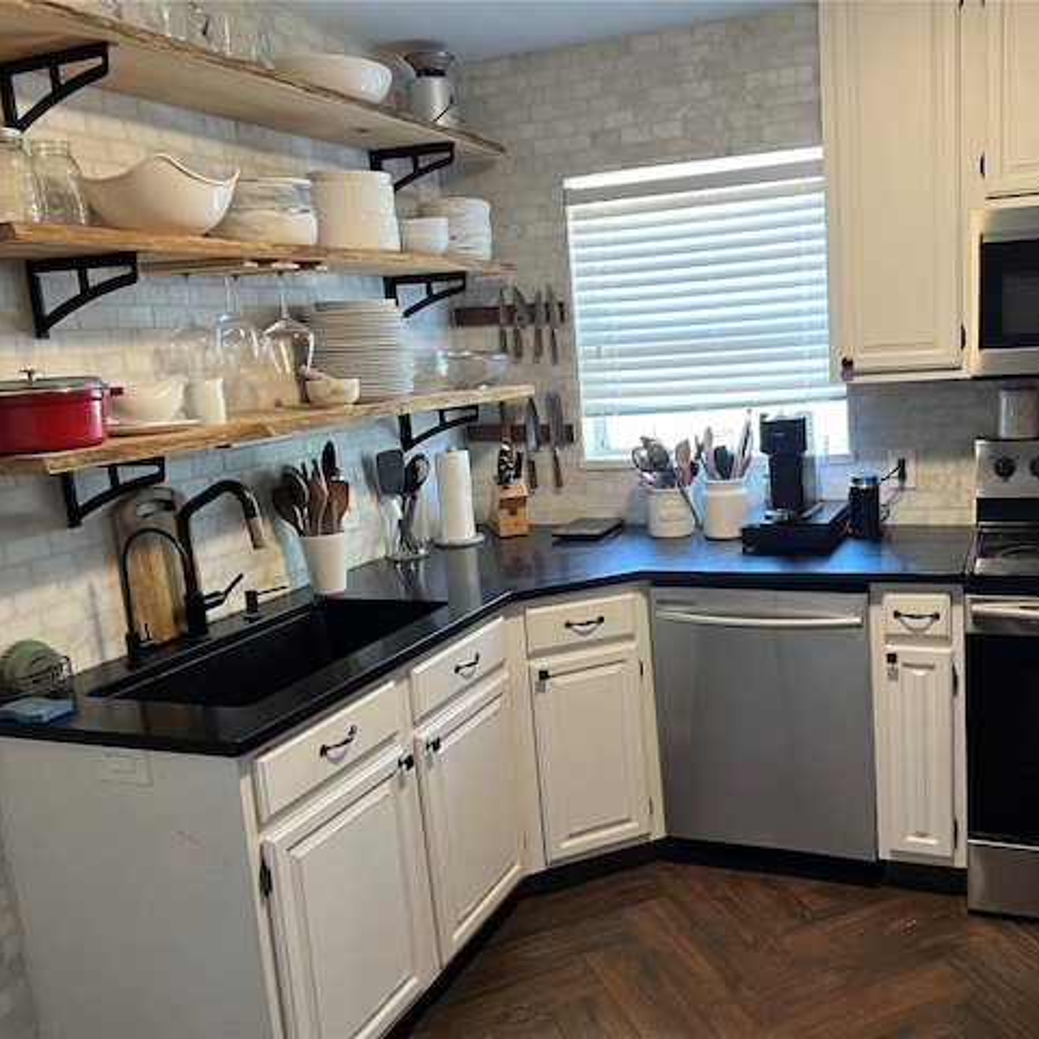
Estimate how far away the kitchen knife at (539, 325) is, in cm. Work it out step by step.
Opposite edges: (538, 289), (541, 359)
True span across the view ≈ 24.2 cm
Span in pixels = √((541 − 538)² + (359 − 289)²) = 70 px
Focal length ≈ 1060 px
Distance = focal length × true span ÷ span in pixels = 1060 × 24.2 ÷ 70 = 366.5 cm
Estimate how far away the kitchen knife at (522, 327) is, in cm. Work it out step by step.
Opposite edges: (517, 286), (521, 359)
True span across the view ≈ 25.0 cm
Span in pixels = √((521 − 517)² + (359 − 286)²) = 73 px
Distance = focal length × true span ÷ span in pixels = 1060 × 25.0 ÷ 73 = 363.0 cm
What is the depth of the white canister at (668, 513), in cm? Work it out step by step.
Opposite edges: (671, 487), (671, 538)
True span across the view ≈ 16.4 cm
Span in pixels = 538 − 487 = 51 px
Distance = focal length × true span ÷ span in pixels = 1060 × 16.4 ÷ 51 = 340.9 cm
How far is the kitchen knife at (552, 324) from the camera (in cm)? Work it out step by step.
Opposite edges: (550, 285), (556, 364)
True span across the view ≈ 27.3 cm
Span in pixels = √((556 − 550)² + (364 − 285)²) = 79 px
Distance = focal length × true span ÷ span in pixels = 1060 × 27.3 ÷ 79 = 366.3 cm
